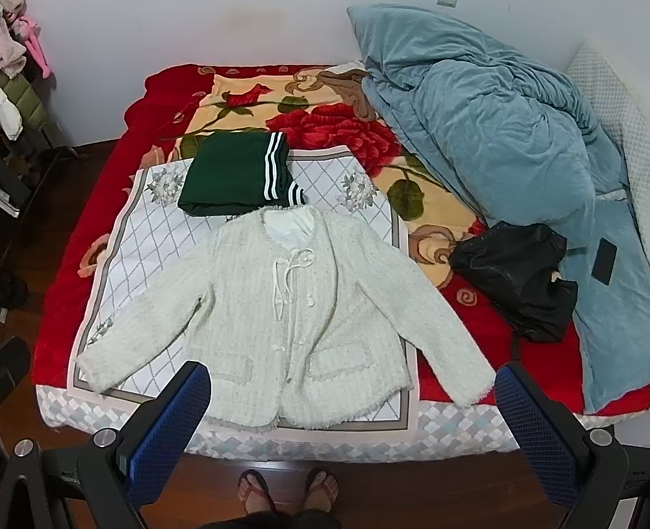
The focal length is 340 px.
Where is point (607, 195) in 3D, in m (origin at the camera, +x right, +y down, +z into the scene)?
(1.072, -0.266, 0.930)

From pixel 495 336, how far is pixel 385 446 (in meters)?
0.40

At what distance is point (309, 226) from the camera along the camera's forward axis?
903 millimetres

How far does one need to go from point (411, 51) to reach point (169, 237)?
0.98 meters

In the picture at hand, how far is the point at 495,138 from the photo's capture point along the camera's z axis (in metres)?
0.80

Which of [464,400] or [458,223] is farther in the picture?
[458,223]

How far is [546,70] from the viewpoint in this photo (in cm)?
87.3

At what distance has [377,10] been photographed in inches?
38.28

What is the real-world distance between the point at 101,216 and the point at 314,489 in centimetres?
111.2

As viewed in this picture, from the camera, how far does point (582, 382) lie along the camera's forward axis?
69.0cm

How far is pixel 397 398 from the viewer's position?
71.7cm

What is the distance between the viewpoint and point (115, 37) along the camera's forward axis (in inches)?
43.72

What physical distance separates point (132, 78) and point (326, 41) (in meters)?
1.00

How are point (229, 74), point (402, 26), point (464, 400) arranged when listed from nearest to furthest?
point (464, 400), point (402, 26), point (229, 74)

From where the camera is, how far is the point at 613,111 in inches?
35.65

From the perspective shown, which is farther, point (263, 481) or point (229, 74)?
point (229, 74)

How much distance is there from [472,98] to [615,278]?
2.442 ft

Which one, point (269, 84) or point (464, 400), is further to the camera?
point (269, 84)

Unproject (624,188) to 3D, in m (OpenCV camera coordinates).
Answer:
(1.180, -0.305, 0.914)

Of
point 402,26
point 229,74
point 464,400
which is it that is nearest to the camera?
point 464,400

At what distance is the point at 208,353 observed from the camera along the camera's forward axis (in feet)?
2.38

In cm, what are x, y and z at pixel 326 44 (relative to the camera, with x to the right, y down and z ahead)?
(-1.7, -98.0, 127.9)

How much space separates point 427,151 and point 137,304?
0.97 meters
